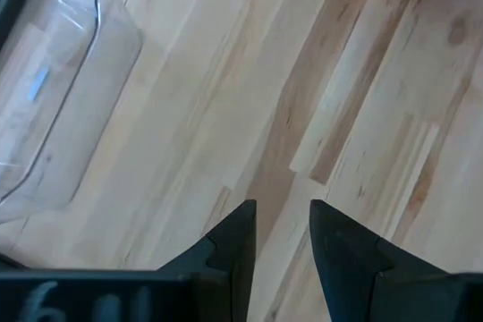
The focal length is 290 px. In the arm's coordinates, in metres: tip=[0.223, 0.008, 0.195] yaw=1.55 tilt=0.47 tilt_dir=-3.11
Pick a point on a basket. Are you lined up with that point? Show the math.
Basket: at (53, 116)
Going straight down, the gripper lands at: (276, 204)
Offset right in the image ≈ -0.253 m
Offset up in the image ≈ 0.100 m
Image right, in the arm's axes = (cos(yaw), sin(yaw)) = (cos(1.55), sin(1.55)) = (0.021, 1.000)
Image up, in the arm's axes = (-sin(yaw), cos(yaw)) = (-1.000, 0.021)
Move = offset right · image right + offset up · image up = -0.253 · (0.021, 1.000) + 0.100 · (-1.000, 0.021) = (-0.105, -0.251) m
Goal = tip + move = (0.223, 0.008) + (-0.105, -0.251) = (0.118, -0.243) m
Length of the move = √((-0.105)² + (-0.251)²) = 0.272 m
Lined up (within 0.02 m)? 0.272 ≥ 0.02, so no
